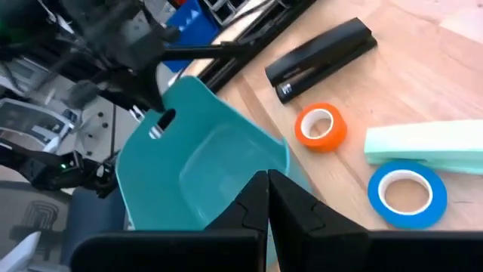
How wide is the black stapler at (321,49), so I know how far to open the claw, in inches? Return JSON.
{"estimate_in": 2.3}
Which one is less deep in the scene, the orange tape roll at (321,126) or the blue tape roll at (405,192)? Return JSON.
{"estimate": "blue tape roll"}
Guess the length of the black stapler at (321,49). (Unit: inches) Return JSON.
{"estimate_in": 5.6}
